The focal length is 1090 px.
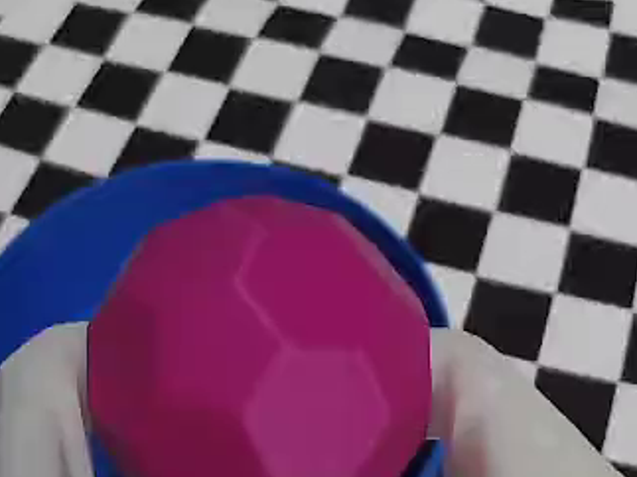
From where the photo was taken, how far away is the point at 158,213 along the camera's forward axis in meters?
0.250

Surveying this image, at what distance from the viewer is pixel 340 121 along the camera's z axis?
300mm

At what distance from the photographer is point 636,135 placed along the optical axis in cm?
29.4

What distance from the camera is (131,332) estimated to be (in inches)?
4.20

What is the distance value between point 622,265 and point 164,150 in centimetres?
12.7

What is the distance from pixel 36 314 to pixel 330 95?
109mm

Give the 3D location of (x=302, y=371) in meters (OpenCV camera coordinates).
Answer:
(-0.001, 0.012, 0.101)

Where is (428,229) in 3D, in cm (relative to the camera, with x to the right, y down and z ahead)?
(2.8, -0.2, 27.7)

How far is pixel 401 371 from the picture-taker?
0.106 meters

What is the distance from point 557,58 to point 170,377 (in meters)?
0.238

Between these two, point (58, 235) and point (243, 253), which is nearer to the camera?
point (243, 253)

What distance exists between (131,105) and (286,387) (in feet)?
0.715

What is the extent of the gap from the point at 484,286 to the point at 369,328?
165 millimetres

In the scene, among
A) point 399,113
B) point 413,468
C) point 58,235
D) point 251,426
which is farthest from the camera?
point 399,113

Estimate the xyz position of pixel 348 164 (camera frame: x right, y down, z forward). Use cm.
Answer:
(0.8, -2.0, 29.0)

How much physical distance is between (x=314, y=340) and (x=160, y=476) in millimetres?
21

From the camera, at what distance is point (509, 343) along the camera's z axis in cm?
25.7

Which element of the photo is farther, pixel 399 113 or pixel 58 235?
pixel 399 113

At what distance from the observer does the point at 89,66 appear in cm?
31.6

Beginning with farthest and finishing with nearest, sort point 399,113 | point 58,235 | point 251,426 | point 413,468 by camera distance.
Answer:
point 399,113, point 58,235, point 413,468, point 251,426

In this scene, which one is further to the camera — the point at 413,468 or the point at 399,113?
the point at 399,113

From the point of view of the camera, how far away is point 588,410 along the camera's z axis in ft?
0.803

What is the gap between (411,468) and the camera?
216mm
